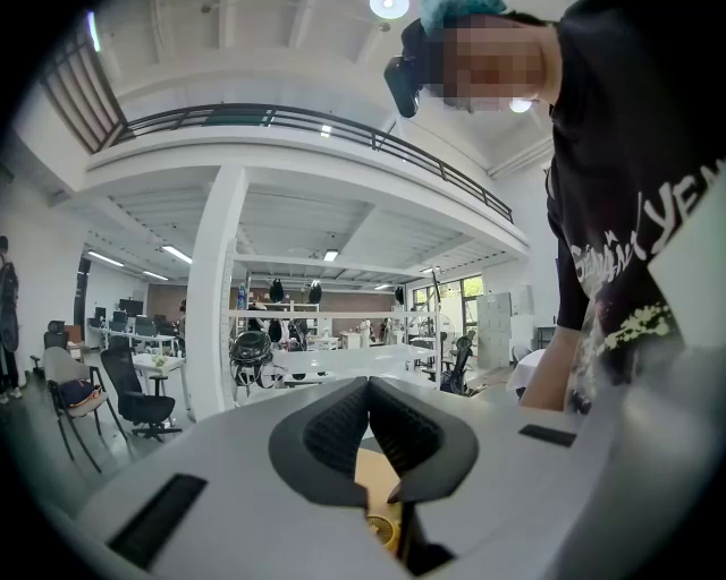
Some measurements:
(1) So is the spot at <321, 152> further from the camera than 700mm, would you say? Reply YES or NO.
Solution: YES.
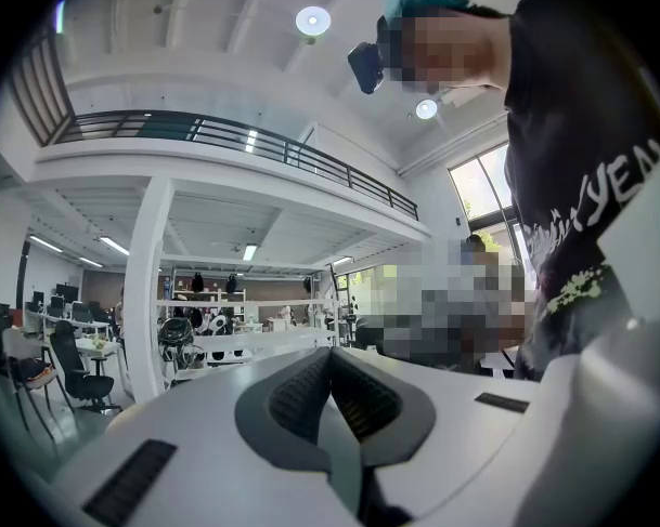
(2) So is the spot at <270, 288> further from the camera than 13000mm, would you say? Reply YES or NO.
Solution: NO.
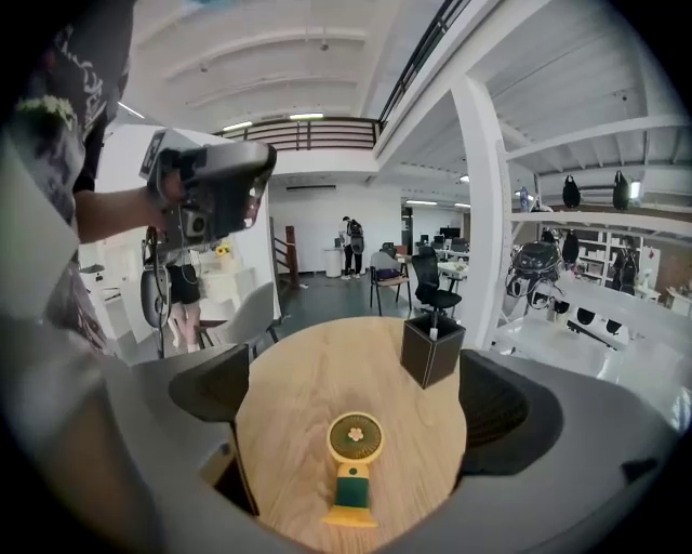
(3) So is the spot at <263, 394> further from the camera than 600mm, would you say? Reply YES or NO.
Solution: NO.
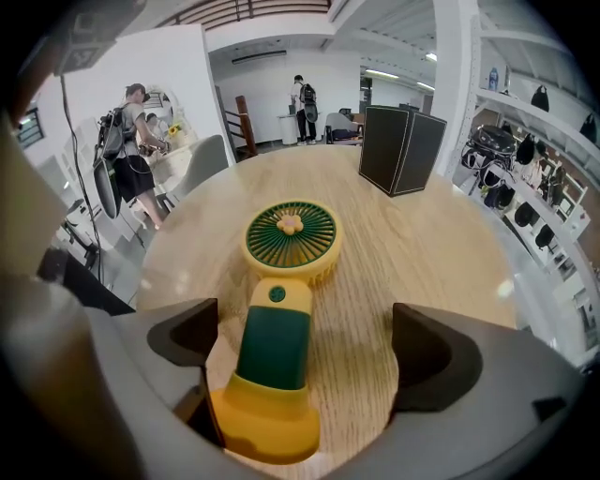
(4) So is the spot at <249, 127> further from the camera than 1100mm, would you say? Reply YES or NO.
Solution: YES.
